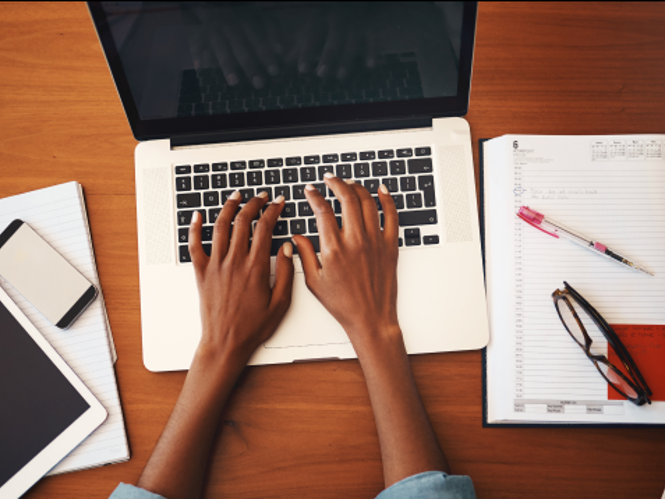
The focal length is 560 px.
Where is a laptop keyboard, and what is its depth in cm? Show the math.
Pixel: (292, 186)
Edges: (177, 197), (434, 186)
Apparent span = √((434 − 177)² + (197 − 186)²) = 257 px
Real span ≈ 27.2 cm
Depth = focal length × real span ÷ apparent span = 560 × 27.2 ÷ 257 = 59.3 cm
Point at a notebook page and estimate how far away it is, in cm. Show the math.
Pixel: (540, 264)
Edges: (565, 420), (607, 138)
Apparent span = √((607 − 565)² + (420 − 138)²) = 285 px
Real span ≈ 29.0 cm
Depth = focal length × real span ÷ apparent span = 560 × 29.0 ÷ 285 = 57.0 cm
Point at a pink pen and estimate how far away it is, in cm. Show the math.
Pixel: (573, 237)
Edges: (517, 212), (653, 275)
Apparent span = √((653 − 517)² + (275 − 212)²) = 150 px
Real span ≈ 15.2 cm
Depth = focal length × real span ÷ apparent span = 560 × 15.2 ÷ 150 = 56.7 cm
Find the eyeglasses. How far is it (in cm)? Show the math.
Pixel: (602, 364)
Edges: (558, 290), (646, 403)
Apparent span = √((646 − 558)² + (403 − 290)²) = 143 px
Real span ≈ 14.1 cm
Depth = focal length × real span ÷ apparent span = 560 × 14.1 ÷ 143 = 55.2 cm
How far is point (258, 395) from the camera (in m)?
0.581
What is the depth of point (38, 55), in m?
0.649
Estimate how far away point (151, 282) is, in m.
0.587
